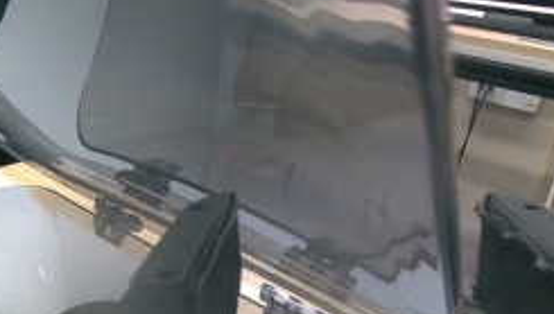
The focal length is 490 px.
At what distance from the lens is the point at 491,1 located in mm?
1490

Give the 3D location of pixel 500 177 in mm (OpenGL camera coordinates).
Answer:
(595, -53, -1258)

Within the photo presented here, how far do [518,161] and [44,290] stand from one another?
3.952 ft

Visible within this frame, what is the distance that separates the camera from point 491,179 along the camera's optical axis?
50.04 inches

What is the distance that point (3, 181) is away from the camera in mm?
468

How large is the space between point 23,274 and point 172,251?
23.5 centimetres

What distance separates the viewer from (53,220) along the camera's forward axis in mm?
263

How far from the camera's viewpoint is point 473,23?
1376mm

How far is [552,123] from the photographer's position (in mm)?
1152

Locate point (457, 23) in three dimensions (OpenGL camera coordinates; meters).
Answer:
(0.513, 0.376, -1.382)

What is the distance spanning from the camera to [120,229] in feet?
0.75

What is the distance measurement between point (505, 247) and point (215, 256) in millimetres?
50

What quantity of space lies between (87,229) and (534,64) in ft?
3.03

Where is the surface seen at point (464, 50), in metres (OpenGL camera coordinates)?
(0.356, 0.200, -0.919)

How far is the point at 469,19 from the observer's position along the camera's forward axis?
1.42 metres

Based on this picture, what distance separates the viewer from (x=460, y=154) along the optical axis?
1280 millimetres
